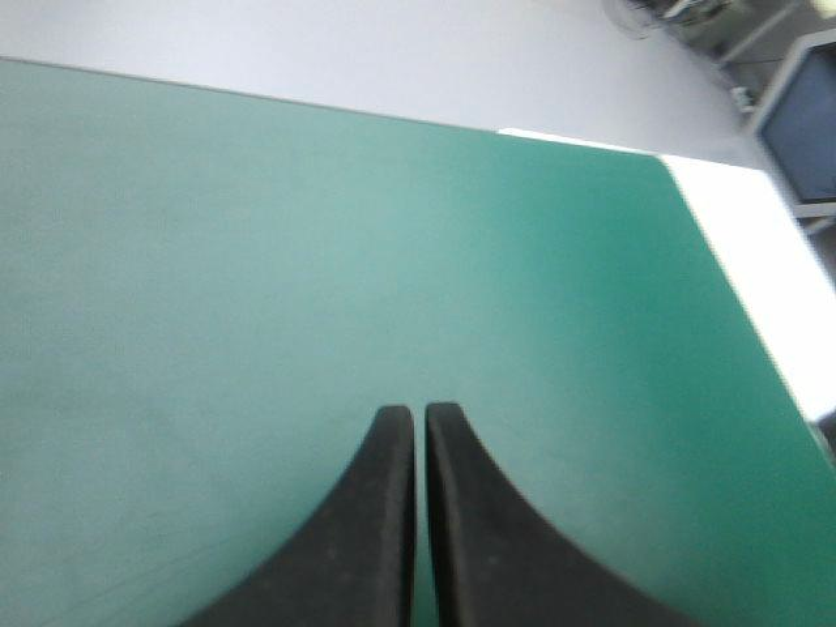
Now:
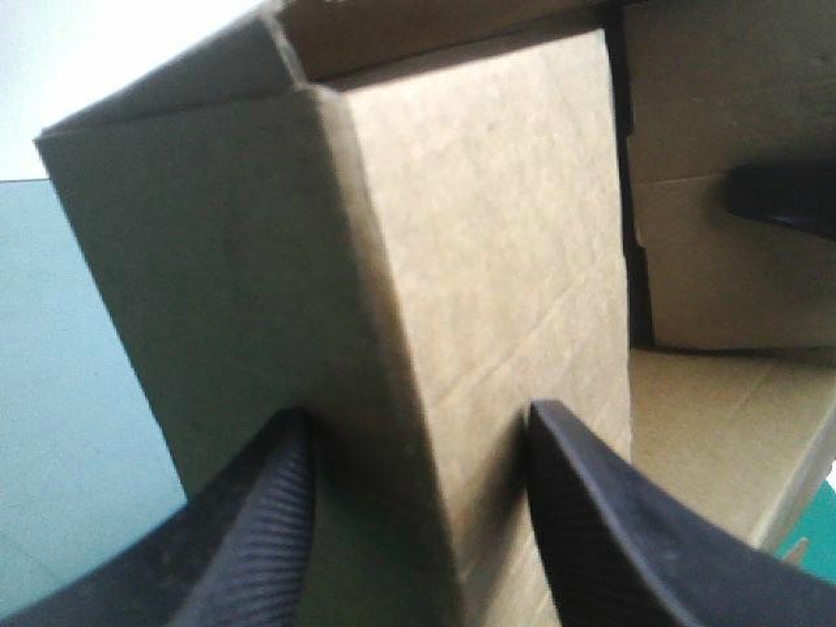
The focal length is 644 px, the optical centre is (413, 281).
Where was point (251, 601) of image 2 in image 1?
on the gripper
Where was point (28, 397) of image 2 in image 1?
[238, 316]
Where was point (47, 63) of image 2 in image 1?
out of view
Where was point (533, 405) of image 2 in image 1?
on the gripper
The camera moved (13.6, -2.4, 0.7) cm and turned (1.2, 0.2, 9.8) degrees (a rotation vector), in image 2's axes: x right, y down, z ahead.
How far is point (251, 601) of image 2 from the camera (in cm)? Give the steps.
In image 1: it moves with the camera, so can't triangulate
Depth ≈ 8.0 cm
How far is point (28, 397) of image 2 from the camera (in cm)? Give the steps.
In image 1: (238, 316)
Lens distortion: small
With the camera's turn undone = (238, 316) rotated by (-1.2, -0.2, -9.8) degrees = (245, 359)
Disparity in x = 245 − 28 = 217 px
Pixels from centre = 245 − 413 = -168 px
Depth = (focal length × move right − pixels from centre × move ahead) / disparity = (644 × 13.6 − (-168) × 0.7) / 217 = (8758.4 − (-117.6)) / 217 = 8876 / 217 = 40.9 cm
